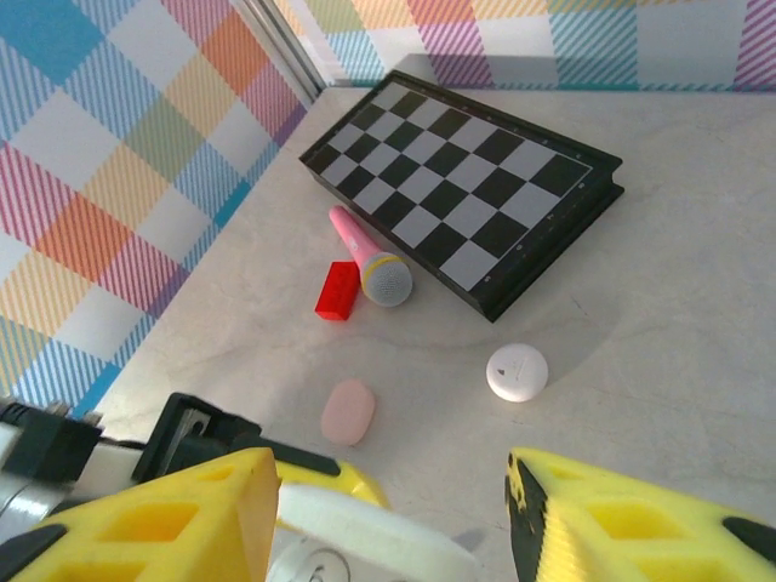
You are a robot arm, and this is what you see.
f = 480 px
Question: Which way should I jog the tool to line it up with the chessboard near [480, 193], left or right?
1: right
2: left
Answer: 1

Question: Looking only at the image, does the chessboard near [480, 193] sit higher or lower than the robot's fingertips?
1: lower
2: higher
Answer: 2

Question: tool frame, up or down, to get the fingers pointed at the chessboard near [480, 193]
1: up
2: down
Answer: 2

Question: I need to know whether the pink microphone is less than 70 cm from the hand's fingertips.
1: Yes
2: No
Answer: 1

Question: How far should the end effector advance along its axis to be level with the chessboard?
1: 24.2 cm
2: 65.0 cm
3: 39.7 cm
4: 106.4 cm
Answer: 3

